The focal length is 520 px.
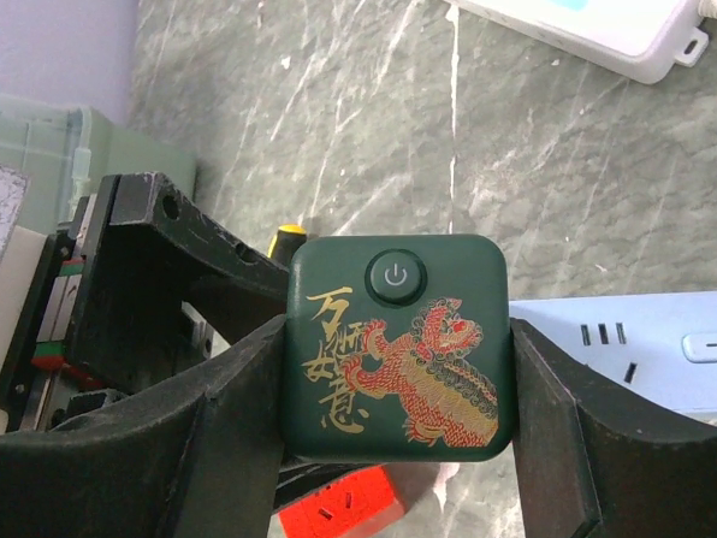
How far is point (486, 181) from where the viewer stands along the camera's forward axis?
0.306 meters

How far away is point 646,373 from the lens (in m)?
0.149

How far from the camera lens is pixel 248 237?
0.477 metres

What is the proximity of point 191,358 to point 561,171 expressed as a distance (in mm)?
204

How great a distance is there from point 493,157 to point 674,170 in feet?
0.336

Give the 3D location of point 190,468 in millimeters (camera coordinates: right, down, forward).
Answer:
(-26, 31, 86)

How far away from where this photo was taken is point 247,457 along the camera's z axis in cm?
11.1

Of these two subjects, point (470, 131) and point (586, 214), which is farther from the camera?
point (470, 131)

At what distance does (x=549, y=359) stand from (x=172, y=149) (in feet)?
1.625

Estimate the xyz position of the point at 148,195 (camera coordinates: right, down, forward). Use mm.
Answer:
(-61, -21, 161)

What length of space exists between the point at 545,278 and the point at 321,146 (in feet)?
0.718

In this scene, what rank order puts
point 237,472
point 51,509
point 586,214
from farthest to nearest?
point 586,214 → point 237,472 → point 51,509

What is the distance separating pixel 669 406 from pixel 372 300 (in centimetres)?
9.5

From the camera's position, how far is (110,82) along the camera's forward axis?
71.5 cm

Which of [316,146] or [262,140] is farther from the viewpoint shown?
[262,140]

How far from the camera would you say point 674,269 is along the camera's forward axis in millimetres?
228

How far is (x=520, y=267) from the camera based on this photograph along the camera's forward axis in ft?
0.933

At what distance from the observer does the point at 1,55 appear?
0.635 metres

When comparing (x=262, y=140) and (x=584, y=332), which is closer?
(x=584, y=332)

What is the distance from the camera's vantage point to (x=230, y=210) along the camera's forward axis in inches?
19.72

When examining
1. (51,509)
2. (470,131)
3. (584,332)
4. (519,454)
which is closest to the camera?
(51,509)

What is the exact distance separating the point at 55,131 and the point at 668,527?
50.4 centimetres

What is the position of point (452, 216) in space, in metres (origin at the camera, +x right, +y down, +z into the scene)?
(0.059, -0.033, 0.321)
